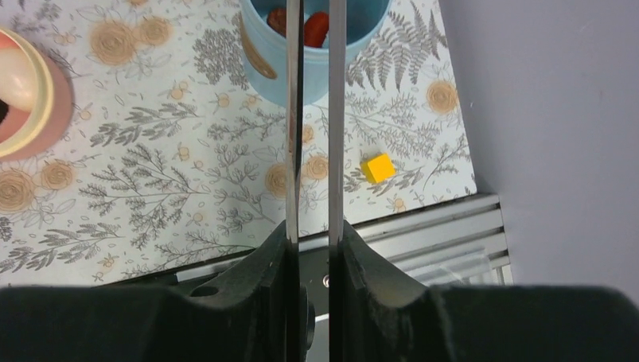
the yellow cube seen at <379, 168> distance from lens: 37.2 cm
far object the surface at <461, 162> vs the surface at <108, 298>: the surface at <461, 162>
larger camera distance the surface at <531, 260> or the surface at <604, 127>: the surface at <531, 260>
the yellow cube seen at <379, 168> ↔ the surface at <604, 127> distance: 19.8 cm
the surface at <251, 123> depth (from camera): 36.8 cm
